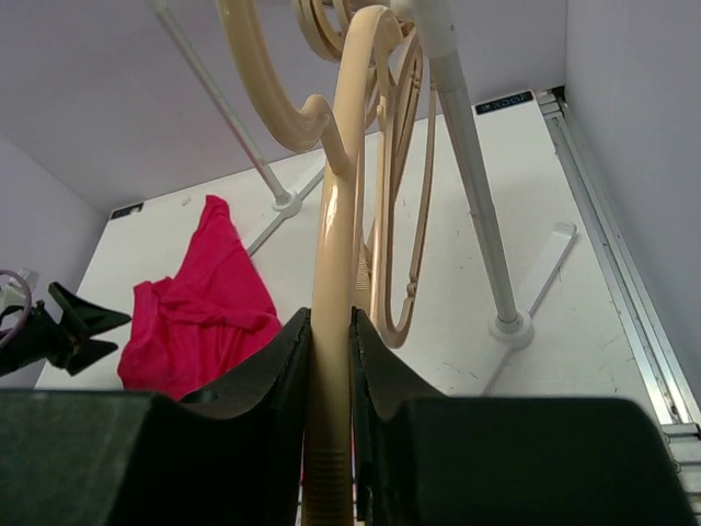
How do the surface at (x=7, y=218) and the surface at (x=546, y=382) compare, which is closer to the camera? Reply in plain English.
I'd say the surface at (x=546, y=382).
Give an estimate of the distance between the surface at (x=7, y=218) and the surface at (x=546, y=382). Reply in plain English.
That's roughly 113 centimetres.
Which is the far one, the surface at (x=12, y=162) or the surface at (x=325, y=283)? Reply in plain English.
The surface at (x=12, y=162).
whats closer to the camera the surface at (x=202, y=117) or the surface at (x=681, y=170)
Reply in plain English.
Closer: the surface at (x=681, y=170)
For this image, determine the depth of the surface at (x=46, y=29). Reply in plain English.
The camera is 79 centimetres from the surface at (x=46, y=29).
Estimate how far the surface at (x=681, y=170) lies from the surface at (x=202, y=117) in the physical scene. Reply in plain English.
Around 87 centimetres.
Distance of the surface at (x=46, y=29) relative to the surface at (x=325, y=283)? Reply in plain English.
It's about 97 centimetres.
